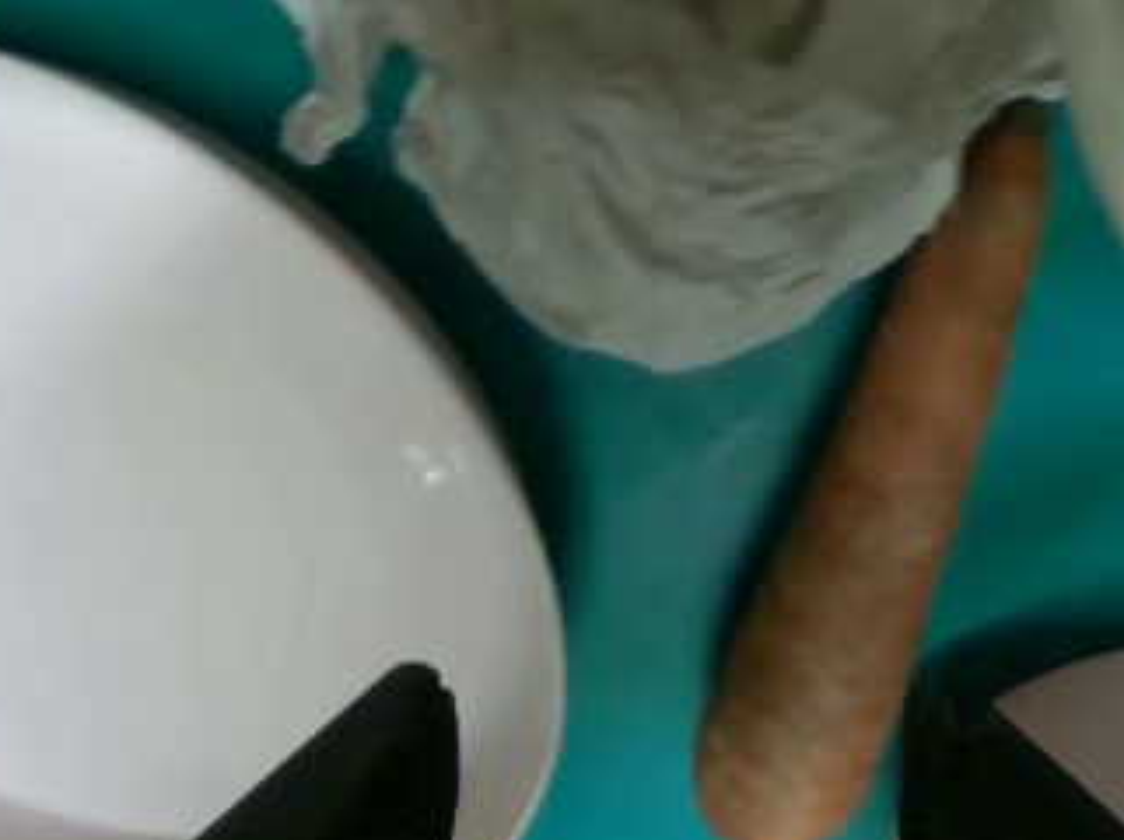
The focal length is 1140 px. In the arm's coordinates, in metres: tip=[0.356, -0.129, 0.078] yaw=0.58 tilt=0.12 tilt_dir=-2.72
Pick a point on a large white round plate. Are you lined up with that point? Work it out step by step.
Large white round plate: pixel (36, 488)
Where the gripper would land: (745, 325)
Offset right in the image ≈ -0.121 m
Offset up in the image ≈ -0.038 m
Image right, in the arm's axes = (cos(yaw), sin(yaw)) = (cos(0.58), sin(0.58)) = (0.836, 0.548)
Image up, in the arm's axes = (-sin(yaw), cos(yaw)) = (-0.548, 0.836)
Move = offset right × image right + offset up × image up = -0.121 × (0.836, 0.548) + (-0.038) × (-0.548, 0.836) = (-0.080, -0.098) m
New position = tip + move = (0.356, -0.129) + (-0.080, -0.098) = (0.276, -0.227) m
Distance to move = √((-0.080)² + (-0.098)²) = 0.127 m
Lined up (within 0.02 m)? 0.127 ≥ 0.02, so no
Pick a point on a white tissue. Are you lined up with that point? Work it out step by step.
White tissue: pixel (674, 141)
Where the gripper would land: (745, 325)
Offset right in the image ≈ -0.006 m
Offset up in the image ≈ 0.039 m
Image right, in the arm's axes = (cos(yaw), sin(yaw)) = (cos(0.58), sin(0.58)) = (0.836, 0.548)
Image up, in the arm's axes = (-sin(yaw), cos(yaw)) = (-0.548, 0.836)
Move = offset right × image right + offset up × image up = -0.006 × (0.836, 0.548) + 0.039 × (-0.548, 0.836) = (-0.026, 0.029) m
New position = tip + move = (0.356, -0.129) + (-0.026, 0.029) = (0.330, -0.100) m
Distance to move = √((-0.026)² + 0.029²) = 0.039 m
Lined up (within 0.02 m)? 0.039 ≥ 0.02, so no
